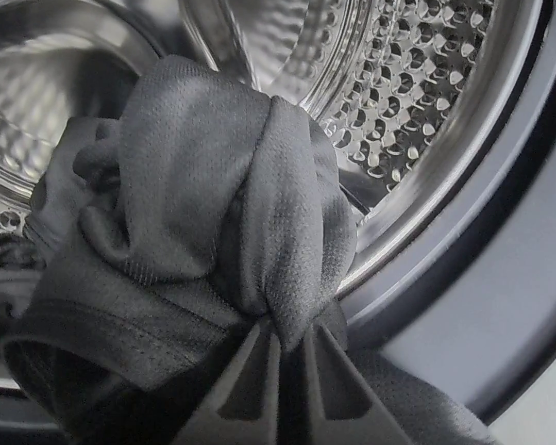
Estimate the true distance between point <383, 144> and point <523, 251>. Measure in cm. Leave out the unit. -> 18
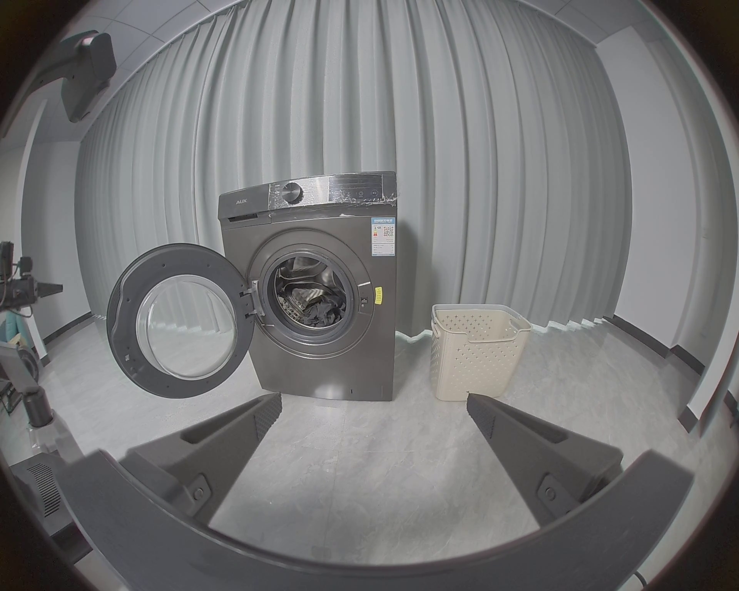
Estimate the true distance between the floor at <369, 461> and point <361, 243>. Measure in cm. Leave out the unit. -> 69
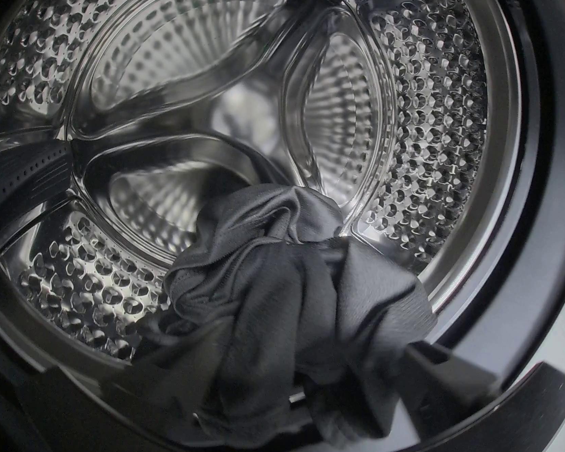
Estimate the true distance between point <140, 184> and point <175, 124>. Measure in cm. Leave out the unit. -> 9
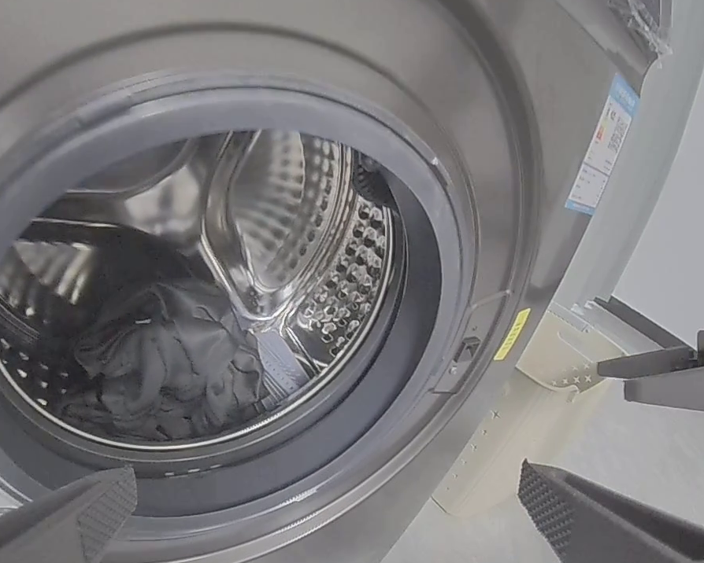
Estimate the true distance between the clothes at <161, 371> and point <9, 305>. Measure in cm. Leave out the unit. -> 21
